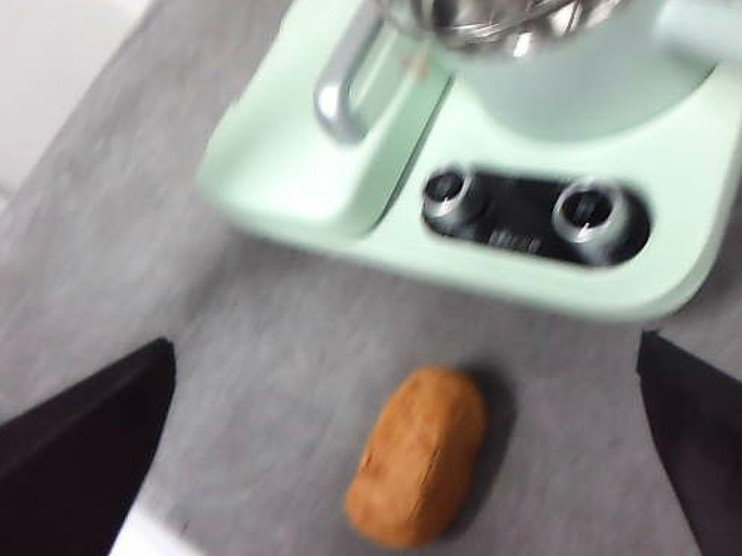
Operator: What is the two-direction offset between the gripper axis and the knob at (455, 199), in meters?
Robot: The gripper should go 0.027 meters to the right and 0.061 meters down.
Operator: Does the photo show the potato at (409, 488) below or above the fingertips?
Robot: The potato at (409, 488) appears below the fingertips in the photo.
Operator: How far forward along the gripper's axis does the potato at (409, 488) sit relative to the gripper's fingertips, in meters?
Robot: About 0.147 meters, forward only.
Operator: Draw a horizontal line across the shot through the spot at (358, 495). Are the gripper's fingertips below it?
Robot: No.
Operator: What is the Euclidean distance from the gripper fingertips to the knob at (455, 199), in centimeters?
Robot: 24.4 centimeters from the fingertips.
